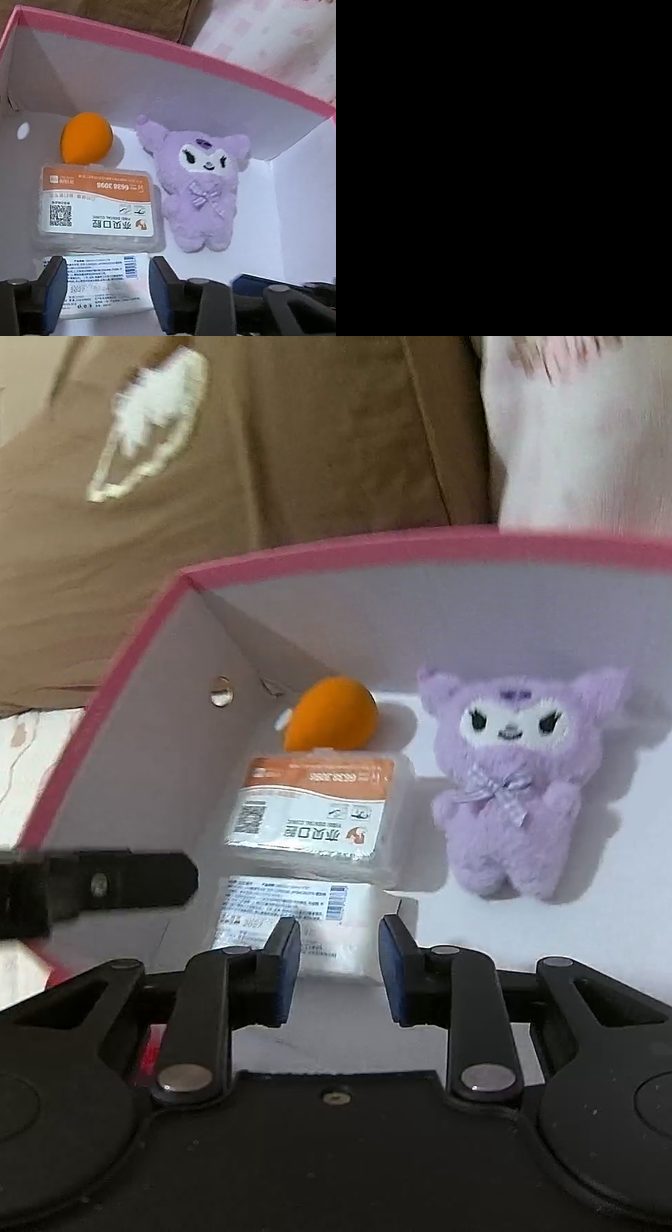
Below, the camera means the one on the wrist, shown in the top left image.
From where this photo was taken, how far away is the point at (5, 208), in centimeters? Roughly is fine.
roughly 25 cm
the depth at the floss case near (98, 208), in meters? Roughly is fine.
roughly 0.25 m
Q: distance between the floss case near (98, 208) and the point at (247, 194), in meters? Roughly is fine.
roughly 0.18 m
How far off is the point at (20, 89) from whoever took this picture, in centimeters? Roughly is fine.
roughly 27 cm
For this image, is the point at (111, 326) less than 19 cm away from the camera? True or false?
false
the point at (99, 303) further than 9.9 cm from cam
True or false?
true
